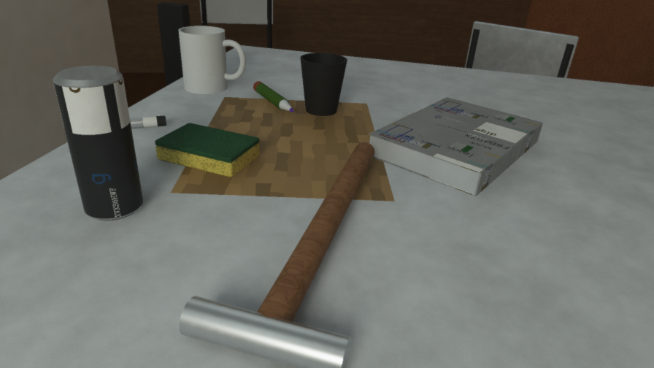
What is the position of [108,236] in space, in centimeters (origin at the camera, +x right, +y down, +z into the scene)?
(-19.5, 4.7, 40.8)

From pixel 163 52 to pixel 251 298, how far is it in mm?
2327

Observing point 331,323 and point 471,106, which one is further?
point 471,106

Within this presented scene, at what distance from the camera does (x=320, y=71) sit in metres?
0.658

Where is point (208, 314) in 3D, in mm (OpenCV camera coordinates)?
(-77, 85, 298)

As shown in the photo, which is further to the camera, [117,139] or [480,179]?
[480,179]

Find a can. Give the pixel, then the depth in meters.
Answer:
(100,140), 0.387 meters

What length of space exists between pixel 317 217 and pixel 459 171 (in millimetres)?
193

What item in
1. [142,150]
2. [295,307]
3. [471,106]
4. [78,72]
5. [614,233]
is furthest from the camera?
[471,106]

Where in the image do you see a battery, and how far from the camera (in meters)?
(148,122), 0.619 meters

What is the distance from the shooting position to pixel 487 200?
0.501 meters

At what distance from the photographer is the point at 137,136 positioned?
1.962 ft

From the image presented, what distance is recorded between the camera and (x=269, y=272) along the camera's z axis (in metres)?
0.376

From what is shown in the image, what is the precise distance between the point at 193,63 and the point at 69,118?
1.273ft

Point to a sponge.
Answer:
(208,149)

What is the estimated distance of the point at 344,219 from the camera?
0.452m

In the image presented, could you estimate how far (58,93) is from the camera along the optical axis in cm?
37.1

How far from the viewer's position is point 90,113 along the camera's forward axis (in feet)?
1.228

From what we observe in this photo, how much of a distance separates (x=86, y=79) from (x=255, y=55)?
67.8 cm

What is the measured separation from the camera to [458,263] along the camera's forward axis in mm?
400

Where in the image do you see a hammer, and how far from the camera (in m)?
[287,293], 0.320 m
